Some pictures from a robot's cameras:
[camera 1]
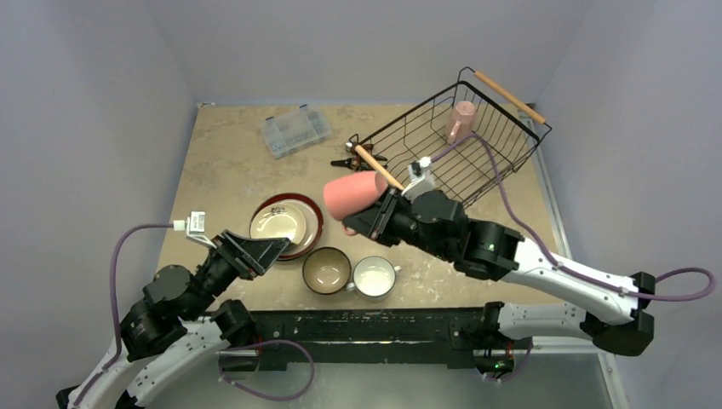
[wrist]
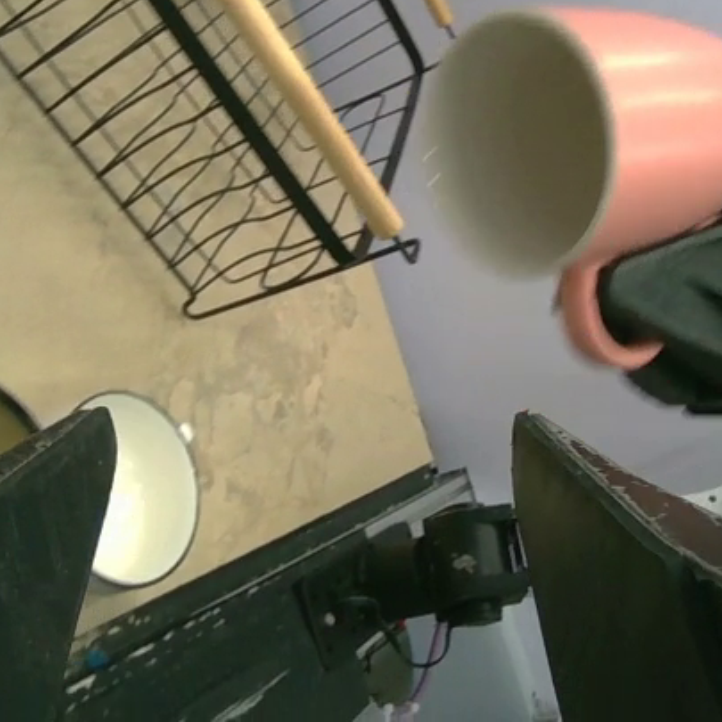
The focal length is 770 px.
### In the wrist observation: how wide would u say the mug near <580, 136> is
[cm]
9.7

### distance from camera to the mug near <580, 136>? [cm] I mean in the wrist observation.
23.4

